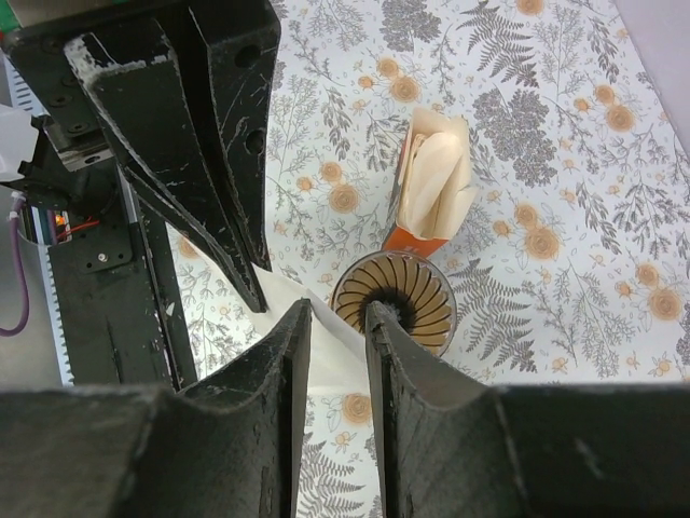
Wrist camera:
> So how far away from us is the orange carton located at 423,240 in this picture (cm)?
42.4 cm.
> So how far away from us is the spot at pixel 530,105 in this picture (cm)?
58.8 cm.
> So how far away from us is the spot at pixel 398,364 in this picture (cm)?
9.0 cm.
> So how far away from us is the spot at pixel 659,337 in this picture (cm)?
52.8 cm.
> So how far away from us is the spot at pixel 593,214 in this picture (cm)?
55.9 cm.
